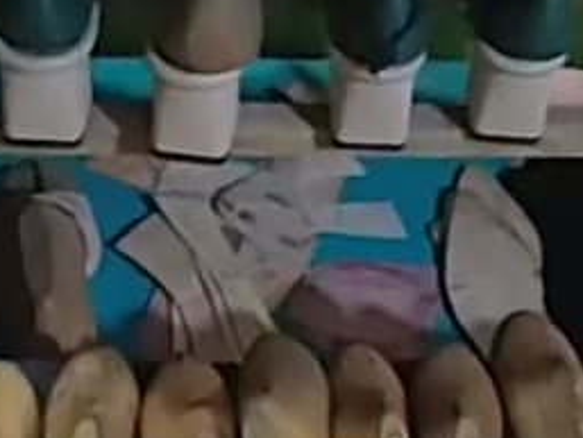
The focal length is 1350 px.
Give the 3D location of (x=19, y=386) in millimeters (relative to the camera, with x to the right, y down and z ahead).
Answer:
(-155, 96, 776)

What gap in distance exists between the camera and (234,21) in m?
0.738

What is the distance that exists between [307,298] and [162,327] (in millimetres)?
118

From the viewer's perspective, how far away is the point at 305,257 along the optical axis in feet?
3.502

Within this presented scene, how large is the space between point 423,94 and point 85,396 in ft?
0.910

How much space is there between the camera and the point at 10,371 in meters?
0.786

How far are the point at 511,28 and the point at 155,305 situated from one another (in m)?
0.390

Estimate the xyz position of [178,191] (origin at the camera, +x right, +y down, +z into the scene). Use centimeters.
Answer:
(-9.1, -2.2, 108.8)

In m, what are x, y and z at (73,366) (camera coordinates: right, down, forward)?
(-0.127, 0.086, 0.792)

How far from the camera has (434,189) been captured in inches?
43.85

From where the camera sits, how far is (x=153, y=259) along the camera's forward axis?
1.049 m

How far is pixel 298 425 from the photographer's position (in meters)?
0.739

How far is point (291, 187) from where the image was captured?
1.122 meters

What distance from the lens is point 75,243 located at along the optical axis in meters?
0.963

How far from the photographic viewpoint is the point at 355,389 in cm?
76.1

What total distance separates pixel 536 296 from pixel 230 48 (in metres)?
0.405

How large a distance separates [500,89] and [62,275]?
12.50 inches
